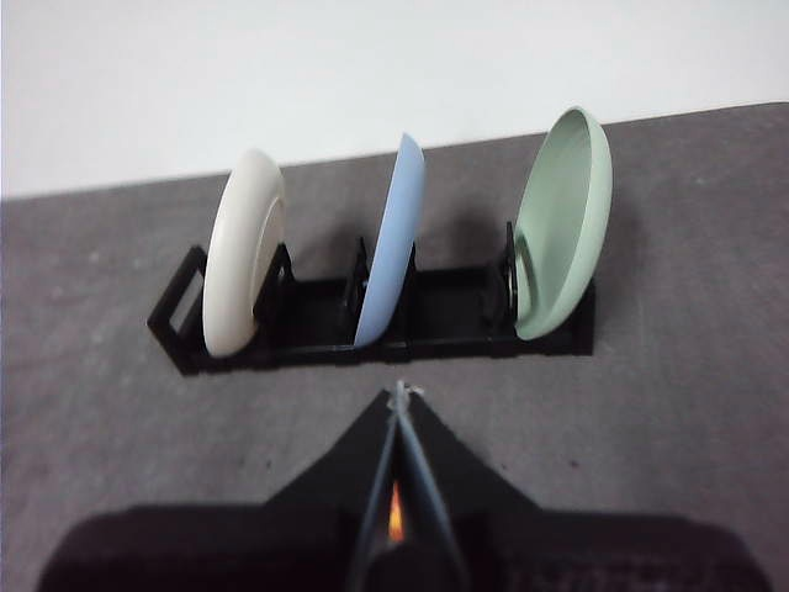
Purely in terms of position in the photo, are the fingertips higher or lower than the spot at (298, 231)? lower
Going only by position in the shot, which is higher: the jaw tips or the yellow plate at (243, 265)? the yellow plate at (243, 265)
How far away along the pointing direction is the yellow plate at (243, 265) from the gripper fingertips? 320 millimetres
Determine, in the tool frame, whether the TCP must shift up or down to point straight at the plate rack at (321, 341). down
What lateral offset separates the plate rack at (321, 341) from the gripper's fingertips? 83 millimetres to the left
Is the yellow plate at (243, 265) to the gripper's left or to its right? left
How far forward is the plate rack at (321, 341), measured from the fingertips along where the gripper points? 391 millimetres
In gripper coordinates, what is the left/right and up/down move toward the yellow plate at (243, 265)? 131 millimetres to the left, then 71 millimetres down
